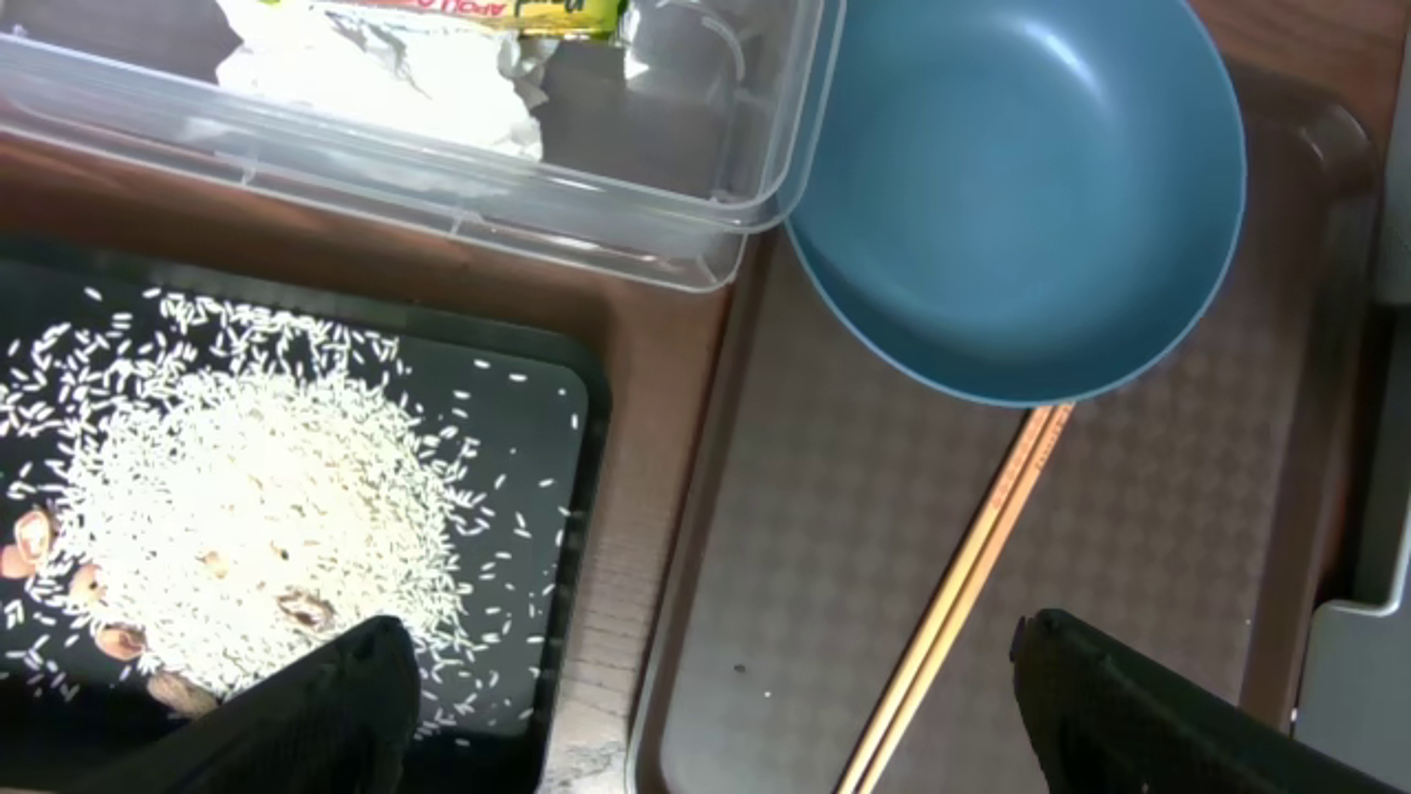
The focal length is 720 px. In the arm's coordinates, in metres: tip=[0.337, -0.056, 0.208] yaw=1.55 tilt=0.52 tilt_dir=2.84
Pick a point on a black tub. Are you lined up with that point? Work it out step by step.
Black tub: pixel (530, 362)
Spot straight below the gripper: (630, 498)
Offset right in the image ~ -0.043 m
Offset up in the image ~ 0.058 m
Image right, in the arm's axes = (cos(yaw), sin(yaw)) = (cos(1.55), sin(1.55)) = (0.021, 1.000)
Image up, in the arm's axes = (-sin(yaw), cos(yaw)) = (-1.000, 0.021)
Move = offset right * image right + offset up * image up = -0.043 * (0.021, 1.000) + 0.058 * (-1.000, 0.021) = (-0.059, -0.042) m
Target = tip + move = (0.337, -0.056) + (-0.059, -0.042) = (0.278, -0.098) m
Distance to move = sqrt((-0.059)**2 + (-0.042)**2) = 0.072 m
Lined up (within 0.02 m)? 0.072 >= 0.02, so no
